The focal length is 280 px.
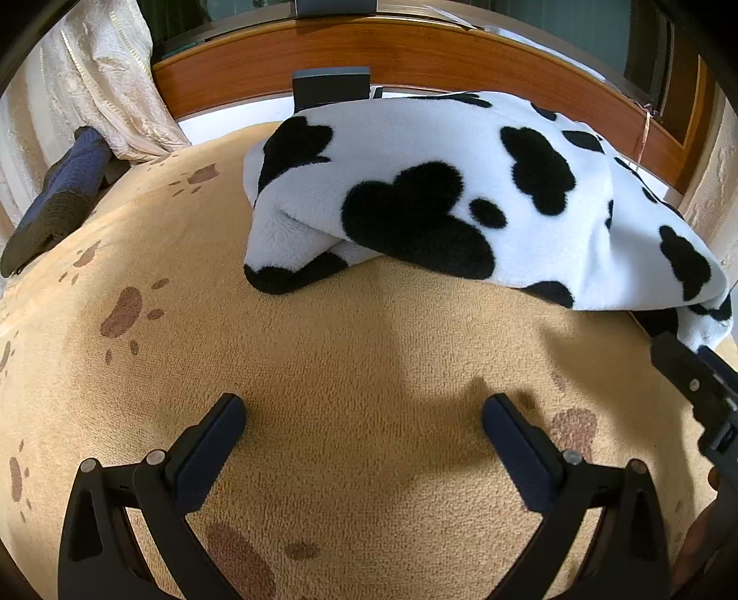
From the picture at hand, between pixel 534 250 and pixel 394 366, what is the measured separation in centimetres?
8.4

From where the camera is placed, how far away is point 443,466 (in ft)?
0.304

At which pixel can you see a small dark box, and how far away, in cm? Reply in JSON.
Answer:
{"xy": [330, 86], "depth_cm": 26.5}

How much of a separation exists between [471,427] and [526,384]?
35mm

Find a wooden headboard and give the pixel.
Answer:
[415, 56]

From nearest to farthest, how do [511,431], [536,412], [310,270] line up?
[511,431] → [536,412] → [310,270]

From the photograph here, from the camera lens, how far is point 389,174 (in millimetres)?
111

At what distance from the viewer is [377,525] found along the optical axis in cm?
8.0

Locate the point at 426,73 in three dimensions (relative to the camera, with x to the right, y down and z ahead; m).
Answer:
(0.083, -0.309, 0.263)

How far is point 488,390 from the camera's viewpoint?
11.0cm

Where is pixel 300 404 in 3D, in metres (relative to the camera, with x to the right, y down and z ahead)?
(-0.024, 0.036, 0.107)

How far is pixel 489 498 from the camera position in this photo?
83 millimetres

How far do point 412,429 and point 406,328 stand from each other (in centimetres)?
4.6

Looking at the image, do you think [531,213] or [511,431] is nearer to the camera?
[511,431]

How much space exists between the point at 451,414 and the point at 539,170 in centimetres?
12.2

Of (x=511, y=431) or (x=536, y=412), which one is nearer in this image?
(x=511, y=431)

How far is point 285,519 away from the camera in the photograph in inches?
3.15

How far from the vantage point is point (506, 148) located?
108 millimetres

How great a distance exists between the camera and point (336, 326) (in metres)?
0.130
